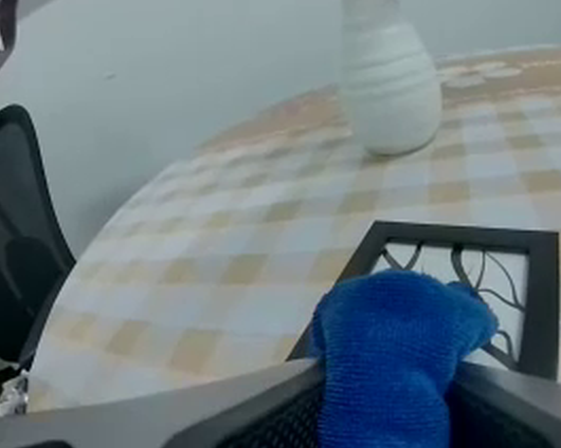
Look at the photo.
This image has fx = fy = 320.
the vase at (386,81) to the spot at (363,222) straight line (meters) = 0.127
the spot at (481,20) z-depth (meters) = 1.017
